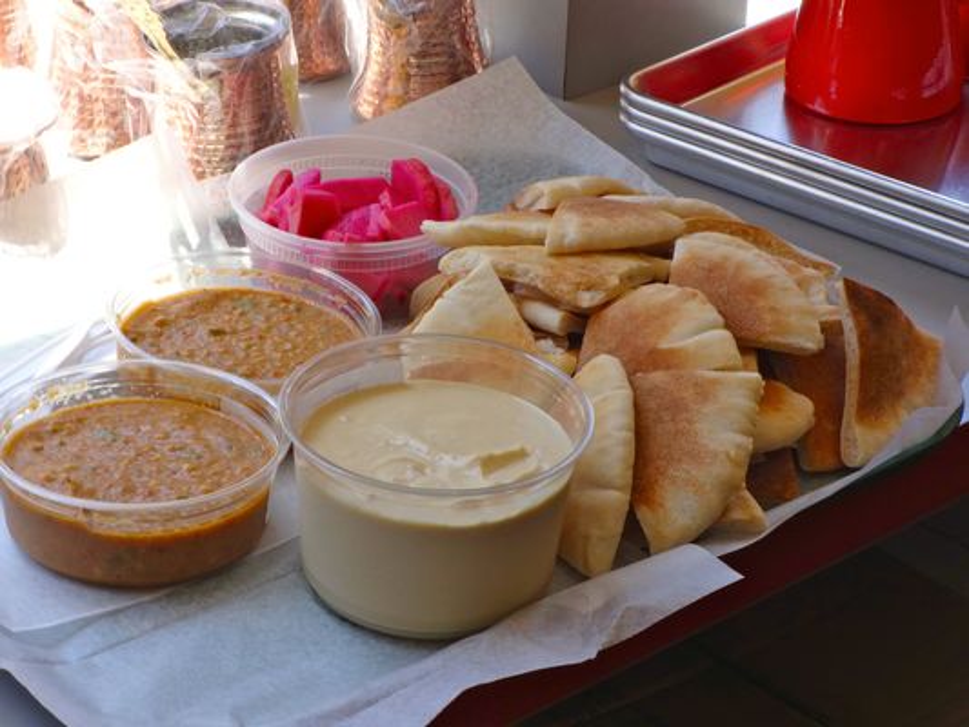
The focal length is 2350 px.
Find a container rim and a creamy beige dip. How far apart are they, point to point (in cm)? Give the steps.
Container rim: at (437, 491), depth ≈ 82.2 cm
Creamy beige dip: at (431, 507), depth ≈ 83.1 cm
Gap across the image ≈ 0.7 cm
Depth gap = 83.1 - 82.2 = 0.9 cm
Straight-line distance = sqrt(gap across the image^2 + depth gap^2) = sqrt(0.7^2 + 0.9^2) = 1.1 cm
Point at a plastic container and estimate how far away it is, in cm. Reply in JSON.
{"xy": [429, 527], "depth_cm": 82.9}
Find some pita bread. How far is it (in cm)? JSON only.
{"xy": [600, 471], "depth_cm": 89.8}
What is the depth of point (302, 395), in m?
0.877
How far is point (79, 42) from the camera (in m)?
1.155
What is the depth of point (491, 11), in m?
1.342
